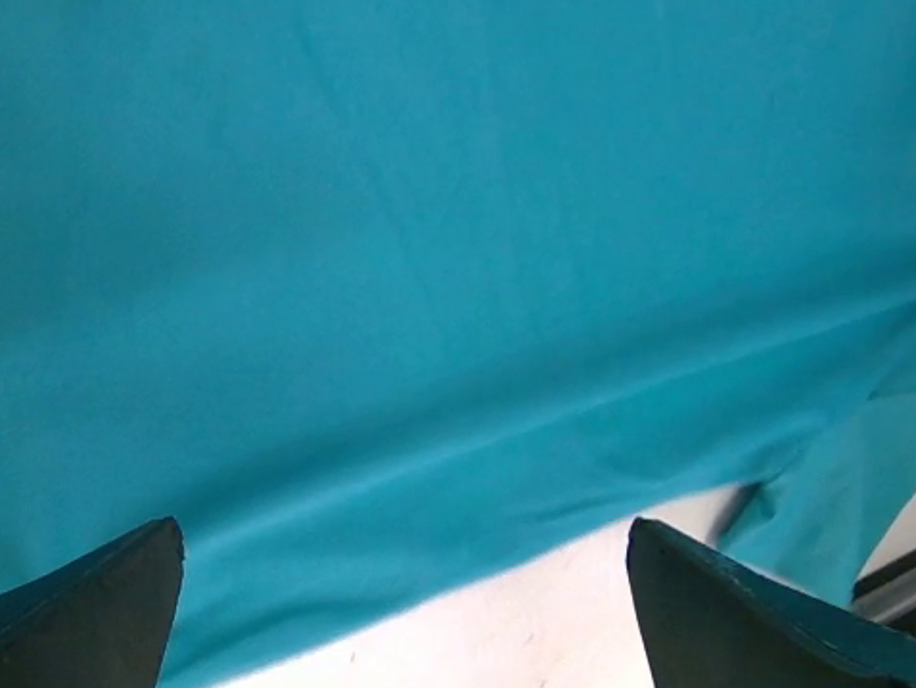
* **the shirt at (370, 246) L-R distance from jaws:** 11 mm left.
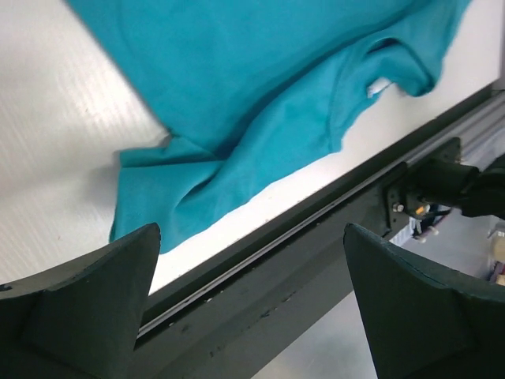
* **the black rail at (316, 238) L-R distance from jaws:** 73 mm right.
